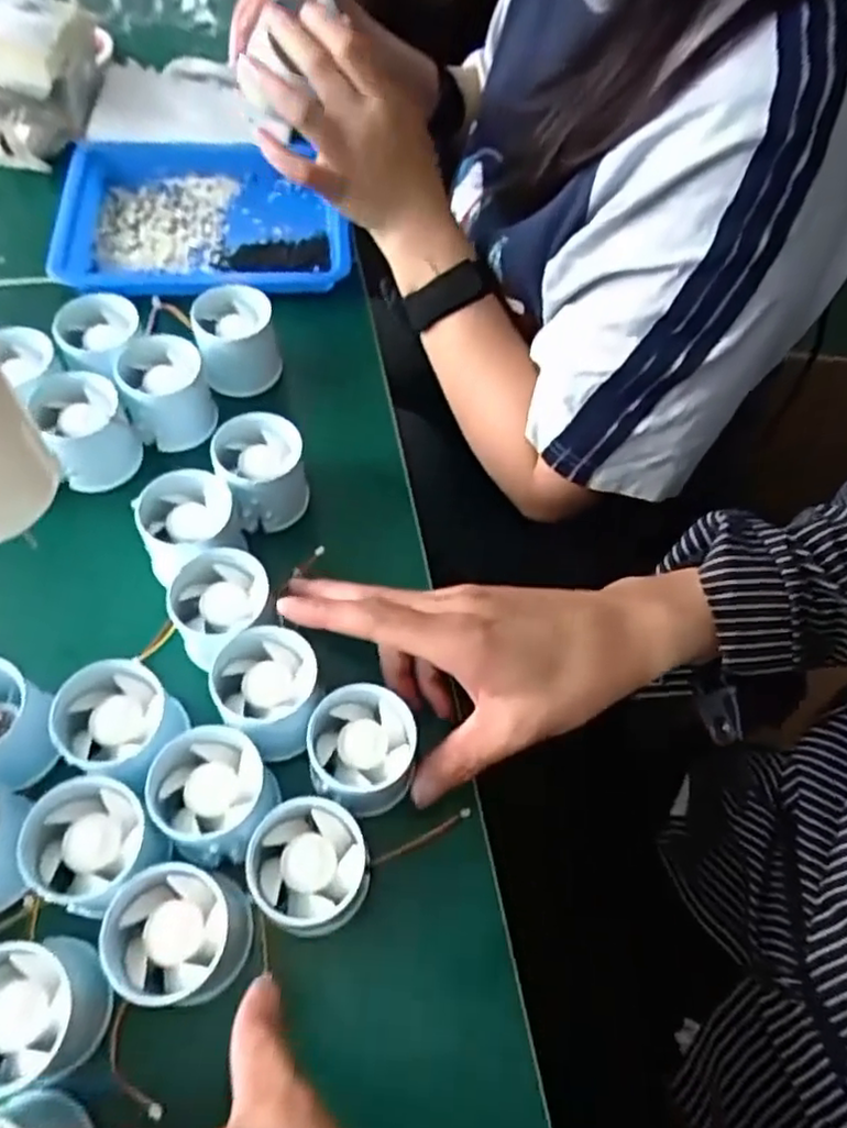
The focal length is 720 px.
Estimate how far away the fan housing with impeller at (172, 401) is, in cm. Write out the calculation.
Endpoints: (145, 334), (184, 452)
True size ~ 8.0 cm
Size in pixels = sqrt((184 - 145)**2 + (452 - 334)**2) = 124 px
Depth = focal length * true size / size in pixels = 720 * 8.0 / 124 = 46.5 cm
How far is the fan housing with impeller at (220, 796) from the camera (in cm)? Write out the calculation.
Endpoints: (157, 755), (243, 861)
True size ~ 6.6 cm
Size in pixels = sqrt((243 - 157)**2 + (861 - 755)**2) = 136 px
Depth = focal length * true size / size in pixels = 720 * 6.6 / 136 = 34.9 cm
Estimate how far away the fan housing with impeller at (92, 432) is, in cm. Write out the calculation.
Endpoints: (56, 372), (115, 489)
True size ~ 8.2 cm
Size in pixels = sqrt((115 - 56)**2 + (489 - 372)**2) = 131 px
Depth = focal length * true size / size in pixels = 720 * 8.2 / 131 = 45.1 cm
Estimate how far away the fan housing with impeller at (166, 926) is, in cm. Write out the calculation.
Endpoints: (98, 935), (254, 934)
True size ~ 6.9 cm
Size in pixels = sqrt((254 - 98)**2 + (935 - 934)**2) = 156 px
Depth = focal length * true size / size in pixels = 720 * 6.9 / 156 = 31.8 cm
